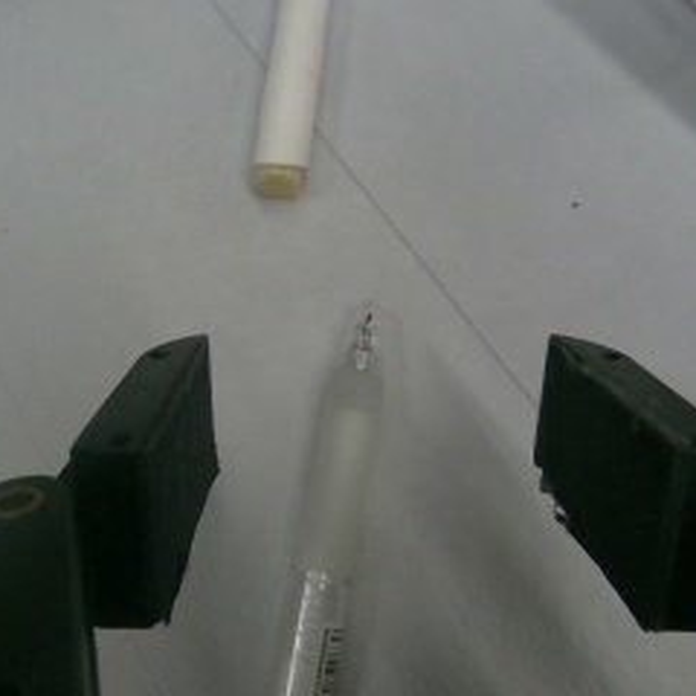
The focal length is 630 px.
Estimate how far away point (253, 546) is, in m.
0.13
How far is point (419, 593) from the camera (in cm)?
12.1
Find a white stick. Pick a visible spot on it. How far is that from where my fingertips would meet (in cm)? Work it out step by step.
Where the fingertips would meet: pixel (370, 383), depth ~ 11.2 cm
White stick: pixel (297, 88), depth ~ 14.5 cm
Ahead = object depth - fingertip depth = 14.5 - 11.2 = 3.3 cm
Right of the fingertips ~ -1.4 cm
Down from the fingertips ~ -6.6 cm
Distance = sqrt(ahead**2 + right**2 + down**2) = sqrt(3.3**2 + (-1.4)**2 + (-6.6)**2) = 7.5 cm
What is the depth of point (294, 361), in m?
0.14
